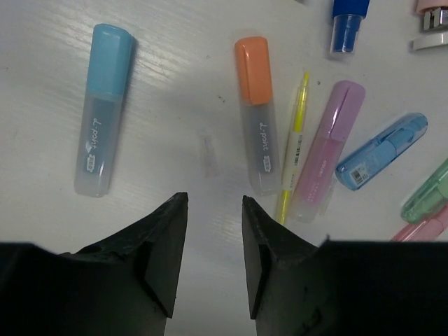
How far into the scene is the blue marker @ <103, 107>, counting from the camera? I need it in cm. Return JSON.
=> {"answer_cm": 18.2}
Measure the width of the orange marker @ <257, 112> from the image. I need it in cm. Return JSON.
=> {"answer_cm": 2.4}
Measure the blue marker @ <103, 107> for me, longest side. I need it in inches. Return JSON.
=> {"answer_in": 4.6}
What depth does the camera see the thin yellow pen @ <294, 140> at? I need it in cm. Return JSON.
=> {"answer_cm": 21.6}
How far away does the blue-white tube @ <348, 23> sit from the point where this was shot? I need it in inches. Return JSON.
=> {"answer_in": 7.2}
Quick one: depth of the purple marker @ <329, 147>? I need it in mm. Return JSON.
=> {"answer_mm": 213}
